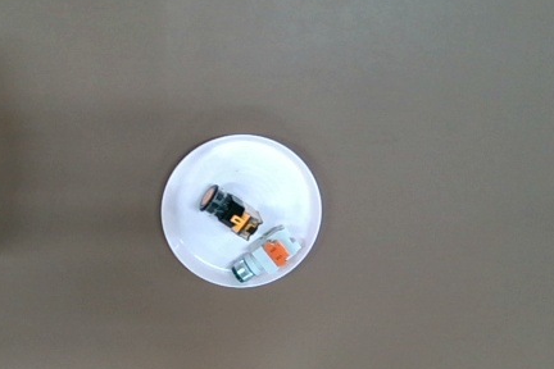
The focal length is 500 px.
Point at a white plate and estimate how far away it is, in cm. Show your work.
Position in the image: (253, 168)
Edges: (162, 210), (321, 210)
Apparent size = 321 - 162 = 159 px
Actual size ≈ 18.5 cm
Depth = focal length × actual size / apparent size = 500 × 18.5 / 159 = 58.2 cm
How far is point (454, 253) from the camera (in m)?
0.605
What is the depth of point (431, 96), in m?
0.538
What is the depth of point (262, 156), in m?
0.557
